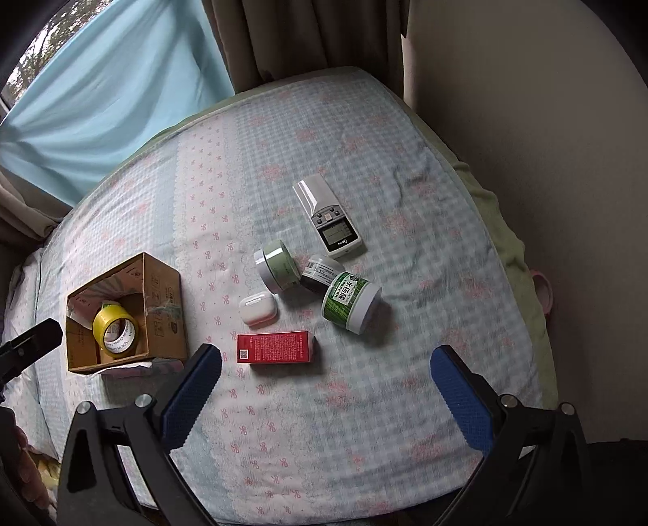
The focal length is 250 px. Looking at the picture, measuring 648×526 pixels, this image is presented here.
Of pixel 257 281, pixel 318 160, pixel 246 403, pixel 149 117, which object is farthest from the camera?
pixel 149 117

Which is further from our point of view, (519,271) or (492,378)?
(519,271)

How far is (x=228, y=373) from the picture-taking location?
347 millimetres

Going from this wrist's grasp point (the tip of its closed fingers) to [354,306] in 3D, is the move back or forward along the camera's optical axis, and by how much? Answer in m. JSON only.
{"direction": "forward", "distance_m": 0.165}

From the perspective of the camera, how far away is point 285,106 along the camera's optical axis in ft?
1.708

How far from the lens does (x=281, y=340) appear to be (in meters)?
0.317

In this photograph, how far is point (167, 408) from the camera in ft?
0.209

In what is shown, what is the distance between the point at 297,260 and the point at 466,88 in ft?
1.993

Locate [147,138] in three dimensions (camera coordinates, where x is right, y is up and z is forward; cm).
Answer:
(-75.4, 59.2, 73.1)

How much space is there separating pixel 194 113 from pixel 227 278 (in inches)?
33.99

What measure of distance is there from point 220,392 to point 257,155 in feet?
1.509

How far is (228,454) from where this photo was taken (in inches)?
11.75

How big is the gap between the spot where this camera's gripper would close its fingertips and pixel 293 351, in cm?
19.4

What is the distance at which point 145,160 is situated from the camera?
1.798 ft

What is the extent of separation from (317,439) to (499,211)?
1.655 feet

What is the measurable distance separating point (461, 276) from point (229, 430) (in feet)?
1.401

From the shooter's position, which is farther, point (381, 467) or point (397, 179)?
point (397, 179)

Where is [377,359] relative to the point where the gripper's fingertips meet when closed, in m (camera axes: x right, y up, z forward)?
(0.071, -0.075, 0.192)

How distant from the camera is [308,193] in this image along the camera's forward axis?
405 millimetres

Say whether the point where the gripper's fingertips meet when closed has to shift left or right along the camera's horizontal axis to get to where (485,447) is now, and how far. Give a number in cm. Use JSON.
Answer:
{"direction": "right", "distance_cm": 5.3}

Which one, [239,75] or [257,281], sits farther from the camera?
[239,75]

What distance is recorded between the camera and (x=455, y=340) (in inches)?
12.21

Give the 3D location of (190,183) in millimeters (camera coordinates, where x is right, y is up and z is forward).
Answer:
(-304, 214, 480)

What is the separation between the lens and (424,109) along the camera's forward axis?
2.103ft

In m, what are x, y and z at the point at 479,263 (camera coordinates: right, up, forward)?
(0.241, 0.021, 0.335)

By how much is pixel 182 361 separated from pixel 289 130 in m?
0.515

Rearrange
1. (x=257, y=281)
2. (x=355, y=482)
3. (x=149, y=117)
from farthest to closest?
(x=149, y=117), (x=257, y=281), (x=355, y=482)
